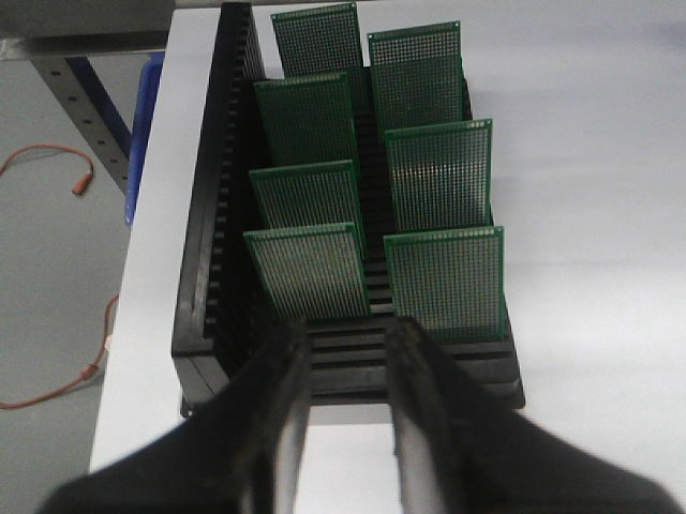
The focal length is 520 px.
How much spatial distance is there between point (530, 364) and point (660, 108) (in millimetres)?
246

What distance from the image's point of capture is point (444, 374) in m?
0.090

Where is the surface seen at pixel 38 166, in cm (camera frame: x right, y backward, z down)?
(-79.6, -138.0, -17.4)

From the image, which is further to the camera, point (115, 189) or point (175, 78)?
point (115, 189)

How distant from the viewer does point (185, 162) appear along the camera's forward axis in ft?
1.364

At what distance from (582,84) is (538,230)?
151 mm

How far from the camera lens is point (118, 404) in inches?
12.95

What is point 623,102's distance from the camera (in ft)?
1.402

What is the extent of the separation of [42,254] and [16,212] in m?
0.152

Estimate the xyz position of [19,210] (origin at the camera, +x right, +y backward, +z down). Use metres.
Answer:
(-0.806, -1.320, -0.057)

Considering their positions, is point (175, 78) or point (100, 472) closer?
point (100, 472)

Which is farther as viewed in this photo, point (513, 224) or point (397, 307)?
point (513, 224)

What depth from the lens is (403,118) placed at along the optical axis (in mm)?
368

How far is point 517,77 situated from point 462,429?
0.428m

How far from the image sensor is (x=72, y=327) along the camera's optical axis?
3.839 ft

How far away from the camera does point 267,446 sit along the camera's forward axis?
0.242 feet

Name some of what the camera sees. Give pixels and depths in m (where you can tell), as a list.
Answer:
- black slotted rack (214, 247): 0.274 m
- orange cable (80, 185)

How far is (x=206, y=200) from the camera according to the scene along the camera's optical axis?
287 mm
